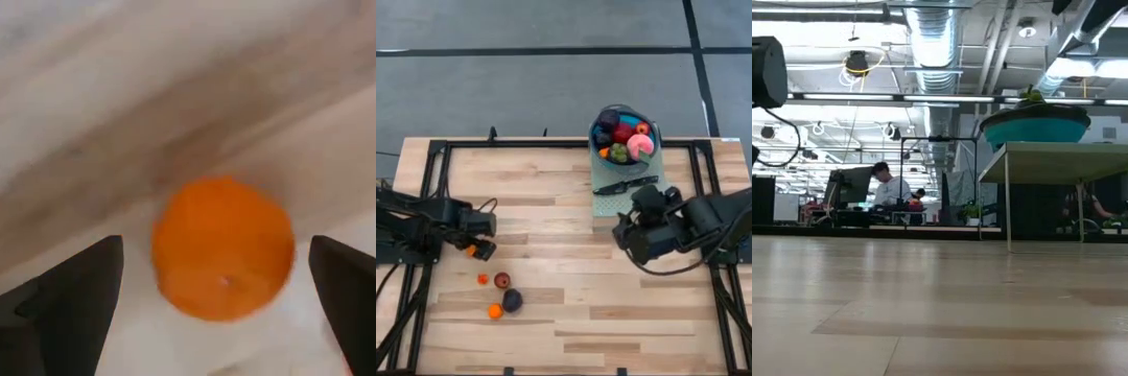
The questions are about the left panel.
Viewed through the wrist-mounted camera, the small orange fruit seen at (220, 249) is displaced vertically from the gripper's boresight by 1.0 centimeters up.
